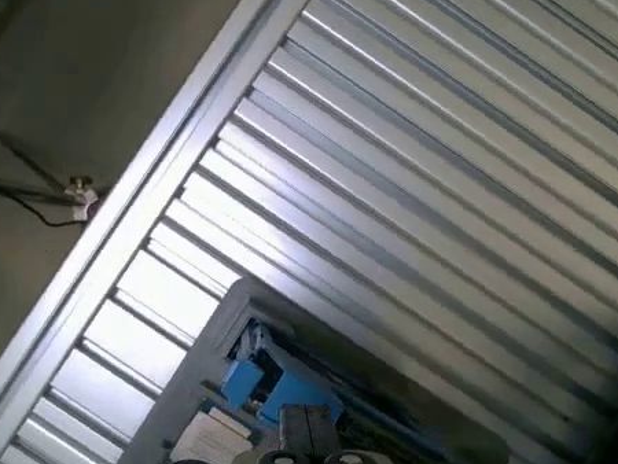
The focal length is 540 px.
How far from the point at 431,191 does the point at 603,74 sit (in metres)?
0.138

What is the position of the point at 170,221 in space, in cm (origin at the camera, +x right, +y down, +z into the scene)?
(-9.1, -0.7, 35.0)

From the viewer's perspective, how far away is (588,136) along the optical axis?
0.374 metres

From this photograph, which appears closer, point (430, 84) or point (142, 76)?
point (430, 84)

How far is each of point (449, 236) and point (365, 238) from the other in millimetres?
55

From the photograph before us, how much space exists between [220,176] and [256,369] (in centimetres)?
18.9

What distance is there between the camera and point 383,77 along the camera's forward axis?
36.6 centimetres

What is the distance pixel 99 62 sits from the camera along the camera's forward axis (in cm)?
115.0

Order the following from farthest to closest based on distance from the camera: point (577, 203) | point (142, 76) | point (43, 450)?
point (142, 76)
point (577, 203)
point (43, 450)

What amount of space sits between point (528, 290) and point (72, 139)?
104.3 centimetres

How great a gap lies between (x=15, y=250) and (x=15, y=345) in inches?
36.16

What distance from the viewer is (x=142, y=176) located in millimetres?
347

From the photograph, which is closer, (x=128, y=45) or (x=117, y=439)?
(x=117, y=439)

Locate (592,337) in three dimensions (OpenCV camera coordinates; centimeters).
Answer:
(18.8, 7.0, 37.1)

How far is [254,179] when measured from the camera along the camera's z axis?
356 millimetres

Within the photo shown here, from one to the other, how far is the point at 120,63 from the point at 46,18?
193 millimetres

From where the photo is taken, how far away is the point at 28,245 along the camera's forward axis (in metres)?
1.136

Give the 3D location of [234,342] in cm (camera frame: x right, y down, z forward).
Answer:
(-4.4, 6.5, 31.2)

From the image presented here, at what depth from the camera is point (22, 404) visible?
0.335 meters

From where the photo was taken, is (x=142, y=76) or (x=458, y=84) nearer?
(x=458, y=84)

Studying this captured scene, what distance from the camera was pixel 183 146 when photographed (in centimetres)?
35.1

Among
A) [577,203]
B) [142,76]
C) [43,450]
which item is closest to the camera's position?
[43,450]

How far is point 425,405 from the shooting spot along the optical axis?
0.359 m
